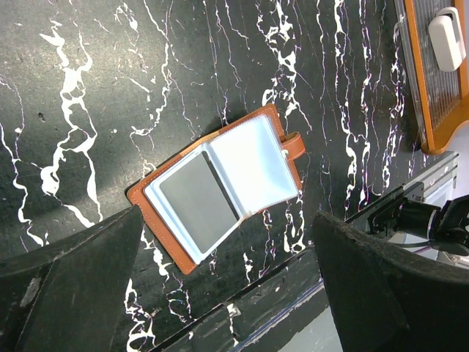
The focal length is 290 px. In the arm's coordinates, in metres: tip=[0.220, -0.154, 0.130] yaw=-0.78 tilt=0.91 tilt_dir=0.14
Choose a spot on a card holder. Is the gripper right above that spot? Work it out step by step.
Card holder: at (243, 166)
Spot straight below the gripper: (143, 179)
Gap right in the image: about 0.091 m
Gap up in the image: about 0.004 m
Image right, in the arm's axes = (cos(yaw), sin(yaw)) = (cos(-0.78), sin(-0.78)) = (0.711, -0.703)
Image up, in the arm's axes = (-sin(yaw), cos(yaw)) = (0.703, 0.711)
Move = gap right * image right + gap up * image up = 0.091 * (0.711, -0.703) + 0.004 * (0.703, 0.711) = (0.068, -0.061) m
Target = tip + move = (0.220, -0.154) + (0.068, -0.061) = (0.288, -0.215) m
Length of the move = sqrt(0.068^2 + (-0.061)^2) = 0.091 m
Lined up (within 0.02 m)? 0.091 >= 0.02, so no
